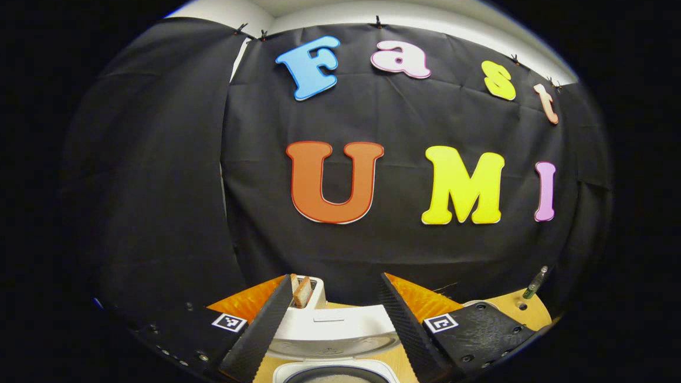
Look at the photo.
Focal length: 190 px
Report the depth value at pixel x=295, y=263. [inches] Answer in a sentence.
The camera sees pixel x=295, y=263 at a depth of 23.7 in.
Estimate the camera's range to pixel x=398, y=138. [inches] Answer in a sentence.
Along the camera's viewing axis, pixel x=398, y=138 is 21.5 in out.
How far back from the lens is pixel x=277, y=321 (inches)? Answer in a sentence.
Measured from the camera, pixel x=277, y=321 is 3.5 in away.
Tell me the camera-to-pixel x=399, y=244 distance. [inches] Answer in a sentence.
Measured from the camera, pixel x=399, y=244 is 22.3 in away.
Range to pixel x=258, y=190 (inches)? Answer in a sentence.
The camera is separated from pixel x=258, y=190 by 23.0 in.
